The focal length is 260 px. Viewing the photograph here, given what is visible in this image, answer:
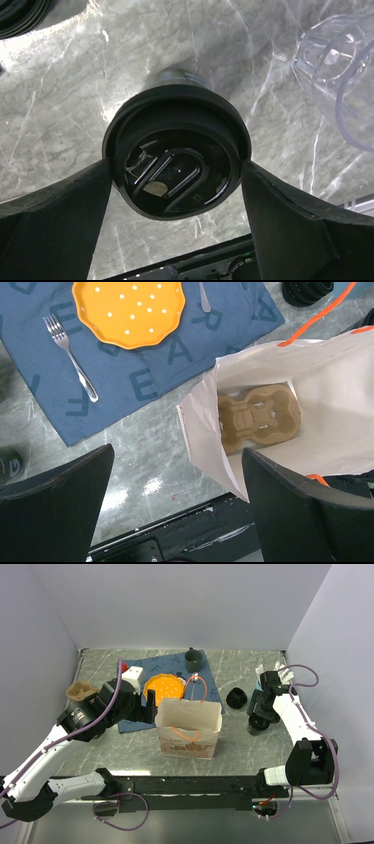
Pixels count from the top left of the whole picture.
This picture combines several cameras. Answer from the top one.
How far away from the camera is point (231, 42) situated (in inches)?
8.42

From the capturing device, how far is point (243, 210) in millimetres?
312

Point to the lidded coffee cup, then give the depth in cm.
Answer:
[176,152], 13.7 cm

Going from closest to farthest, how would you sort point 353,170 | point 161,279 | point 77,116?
point 77,116 < point 353,170 < point 161,279

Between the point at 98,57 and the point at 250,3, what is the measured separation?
13.1 cm

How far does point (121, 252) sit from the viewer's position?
1.126 feet

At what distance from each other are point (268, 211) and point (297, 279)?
28 mm

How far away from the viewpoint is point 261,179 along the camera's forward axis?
0.368 feet

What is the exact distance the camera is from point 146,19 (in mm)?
202

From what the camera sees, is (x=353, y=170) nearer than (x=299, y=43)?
No

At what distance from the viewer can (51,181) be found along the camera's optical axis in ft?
0.914

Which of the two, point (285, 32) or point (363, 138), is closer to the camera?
point (285, 32)

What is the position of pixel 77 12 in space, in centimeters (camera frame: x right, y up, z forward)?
(-8.5, 9.9, 19.7)

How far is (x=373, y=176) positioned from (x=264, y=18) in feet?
0.733

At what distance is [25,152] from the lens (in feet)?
0.849

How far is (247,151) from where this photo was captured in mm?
149

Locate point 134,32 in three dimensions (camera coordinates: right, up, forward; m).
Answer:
(-0.043, 0.087, 0.206)
